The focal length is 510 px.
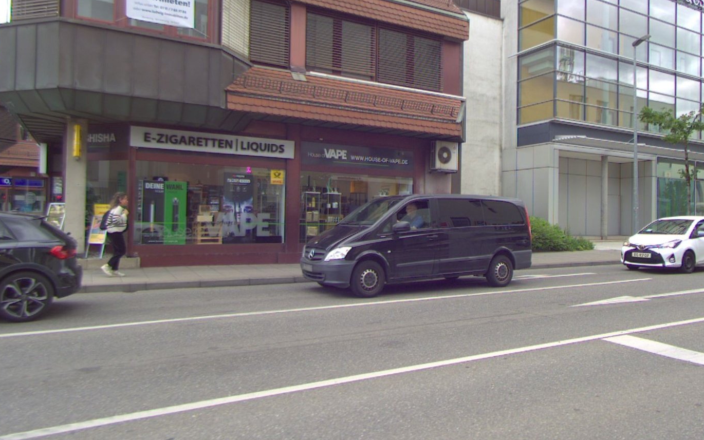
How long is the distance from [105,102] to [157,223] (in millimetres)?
2988

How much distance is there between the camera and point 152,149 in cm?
1234

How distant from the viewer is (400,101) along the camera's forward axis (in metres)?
14.5

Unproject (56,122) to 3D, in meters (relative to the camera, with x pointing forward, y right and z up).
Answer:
(12.70, -7.24, 2.31)

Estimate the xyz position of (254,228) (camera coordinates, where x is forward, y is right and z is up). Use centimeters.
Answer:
(1345, -256, -21)

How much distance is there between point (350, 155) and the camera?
14722 millimetres

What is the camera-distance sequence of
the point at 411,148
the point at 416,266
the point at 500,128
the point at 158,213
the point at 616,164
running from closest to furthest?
the point at 416,266 < the point at 158,213 < the point at 411,148 < the point at 500,128 < the point at 616,164

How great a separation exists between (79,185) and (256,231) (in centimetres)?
419

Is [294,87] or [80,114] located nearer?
[80,114]

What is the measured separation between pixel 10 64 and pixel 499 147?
20453 mm

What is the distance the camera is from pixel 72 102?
10618mm

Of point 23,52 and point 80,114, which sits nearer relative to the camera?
point 23,52

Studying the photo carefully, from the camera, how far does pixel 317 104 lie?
42.6 feet

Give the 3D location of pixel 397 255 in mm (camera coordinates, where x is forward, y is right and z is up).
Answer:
(9502, 867, -640)

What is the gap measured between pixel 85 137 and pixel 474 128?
1750 cm

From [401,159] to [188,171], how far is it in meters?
9.12

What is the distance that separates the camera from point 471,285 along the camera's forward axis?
10.4 meters

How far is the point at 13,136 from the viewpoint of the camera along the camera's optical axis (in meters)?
29.7

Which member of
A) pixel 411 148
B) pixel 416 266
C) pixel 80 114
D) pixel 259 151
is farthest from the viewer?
pixel 411 148

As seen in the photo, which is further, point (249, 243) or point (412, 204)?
point (249, 243)

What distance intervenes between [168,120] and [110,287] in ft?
14.0

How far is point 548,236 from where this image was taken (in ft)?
63.1

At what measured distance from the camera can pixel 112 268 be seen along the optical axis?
10.7 m
